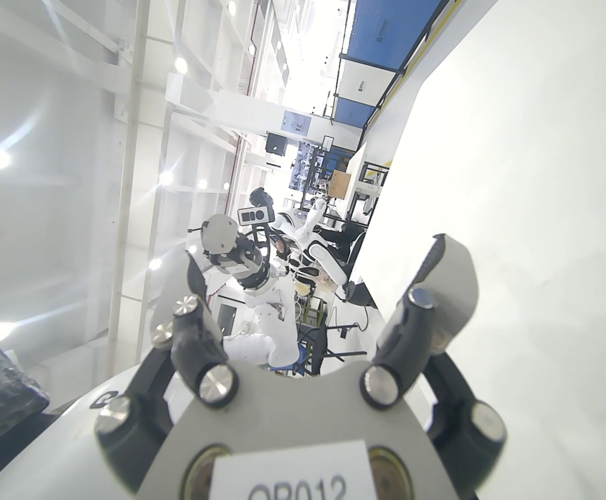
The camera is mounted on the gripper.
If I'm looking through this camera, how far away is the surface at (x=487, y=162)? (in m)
0.27

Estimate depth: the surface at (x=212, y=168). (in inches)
180

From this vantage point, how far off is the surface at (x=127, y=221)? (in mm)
3075

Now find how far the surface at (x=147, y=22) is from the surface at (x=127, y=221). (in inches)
105

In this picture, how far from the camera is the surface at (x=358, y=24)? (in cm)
252

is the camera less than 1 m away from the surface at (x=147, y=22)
no

